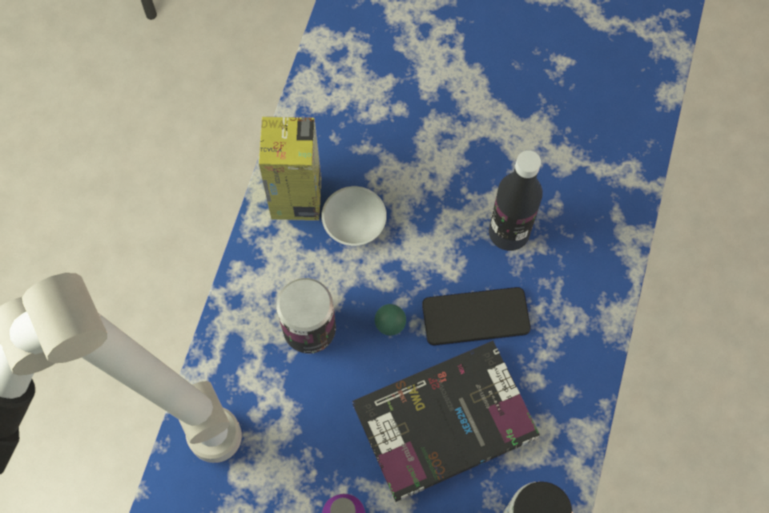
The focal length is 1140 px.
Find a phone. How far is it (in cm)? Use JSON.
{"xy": [476, 316], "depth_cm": 159.2}
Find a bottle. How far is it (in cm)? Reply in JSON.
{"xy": [517, 203], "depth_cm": 149.6}
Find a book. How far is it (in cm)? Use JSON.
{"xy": [444, 420], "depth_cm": 152.6}
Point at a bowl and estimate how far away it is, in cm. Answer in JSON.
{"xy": [354, 216], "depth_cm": 165.1}
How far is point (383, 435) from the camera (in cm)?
151.9
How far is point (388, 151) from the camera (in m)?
1.693
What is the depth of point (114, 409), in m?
2.471
